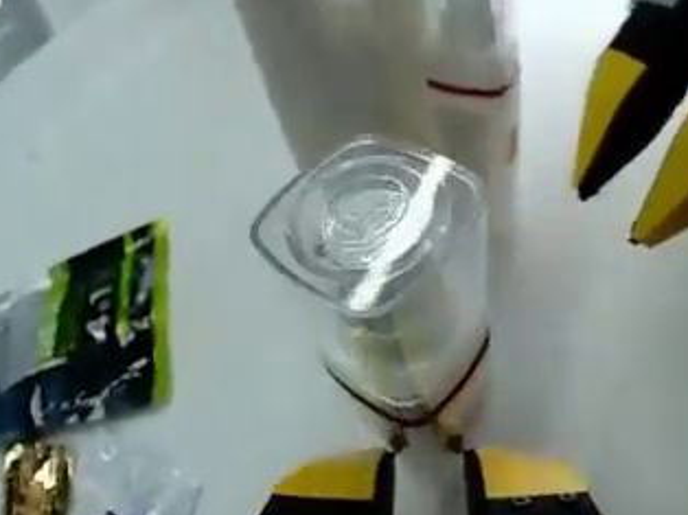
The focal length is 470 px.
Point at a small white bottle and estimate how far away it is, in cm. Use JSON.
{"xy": [472, 73], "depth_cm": 14.0}
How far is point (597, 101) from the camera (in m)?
0.14
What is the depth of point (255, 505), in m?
0.15
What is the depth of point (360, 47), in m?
0.12
